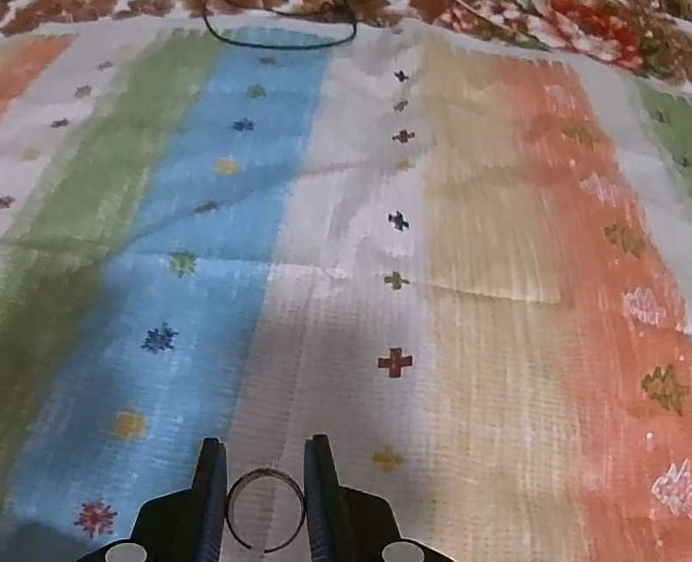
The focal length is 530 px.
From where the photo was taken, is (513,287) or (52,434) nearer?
(52,434)

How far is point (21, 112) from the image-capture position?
1.562 ft

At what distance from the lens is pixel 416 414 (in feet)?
0.923

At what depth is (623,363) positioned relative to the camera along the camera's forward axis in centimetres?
31.4

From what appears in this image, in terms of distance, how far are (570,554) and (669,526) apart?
0.241 ft

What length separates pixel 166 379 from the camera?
288 millimetres

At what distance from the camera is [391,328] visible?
317 millimetres

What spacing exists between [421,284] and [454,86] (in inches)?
11.08

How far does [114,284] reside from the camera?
13.07 inches

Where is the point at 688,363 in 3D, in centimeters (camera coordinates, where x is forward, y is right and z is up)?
(31.9, 24.5, -5.1)

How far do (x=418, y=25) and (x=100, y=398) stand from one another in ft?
1.860

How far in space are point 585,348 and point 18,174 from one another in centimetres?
47.4

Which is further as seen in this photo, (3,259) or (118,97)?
(118,97)

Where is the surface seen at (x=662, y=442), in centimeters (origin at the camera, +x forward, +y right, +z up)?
(28.0, 20.1, -9.3)

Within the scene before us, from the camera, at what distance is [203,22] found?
0.617 m

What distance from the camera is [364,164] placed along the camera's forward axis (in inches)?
16.59

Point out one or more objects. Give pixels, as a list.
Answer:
- thin metal ring (265,510)
